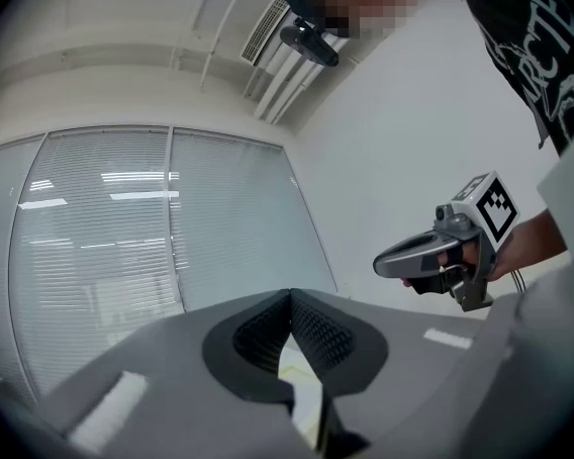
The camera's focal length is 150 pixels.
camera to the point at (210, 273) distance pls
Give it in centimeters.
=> 77.1
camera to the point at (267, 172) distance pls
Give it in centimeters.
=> 126.0
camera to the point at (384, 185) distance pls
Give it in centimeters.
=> 96.5
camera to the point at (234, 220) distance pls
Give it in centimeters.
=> 95.3
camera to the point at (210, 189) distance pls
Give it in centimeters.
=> 92.0
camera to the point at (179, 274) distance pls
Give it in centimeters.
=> 67.5
